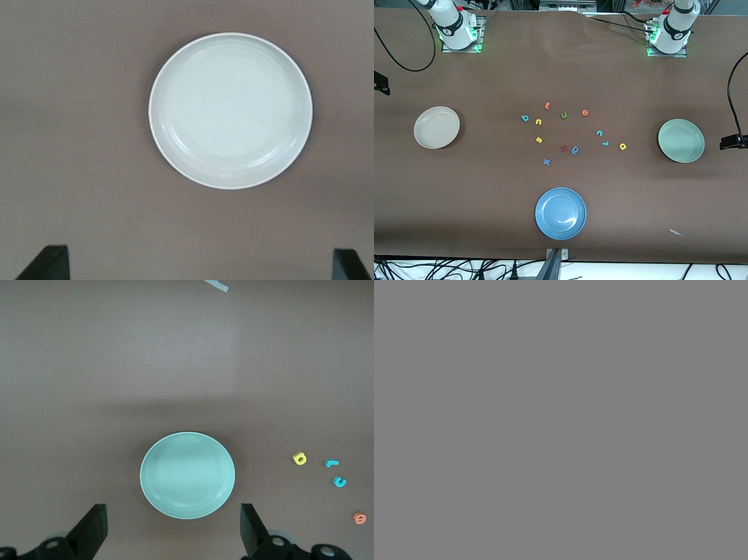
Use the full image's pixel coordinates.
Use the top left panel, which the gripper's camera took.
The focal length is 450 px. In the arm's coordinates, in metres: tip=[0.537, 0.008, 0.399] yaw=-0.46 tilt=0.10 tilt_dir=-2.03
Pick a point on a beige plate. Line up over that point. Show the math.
Beige plate: pixel (232, 109)
Going straight down, the gripper lands at: (222, 73)
Error right in the picture ≈ 0.011 m
Error up in the picture ≈ -0.046 m
Picture right, in the arm's axes = (cos(yaw), sin(yaw)) = (cos(-0.46), sin(-0.46)) = (0.896, -0.444)
Picture up, in the arm's axes = (-sin(yaw), cos(yaw)) = (0.444, 0.896)
Move = error right * picture right + error up * picture up = 0.011 * (0.896, -0.444) + (-0.046) * (0.444, 0.896) = (-0.011, -0.046) m
New position = tip + move = (0.537, 0.008) + (-0.011, -0.046) = (0.526, -0.038) m
Distance to move = sqrt((-0.011)^2 + (-0.046)^2) = 0.047 m
Lined up before moving (within 0.02 m)? 0.047 >= 0.02, so no
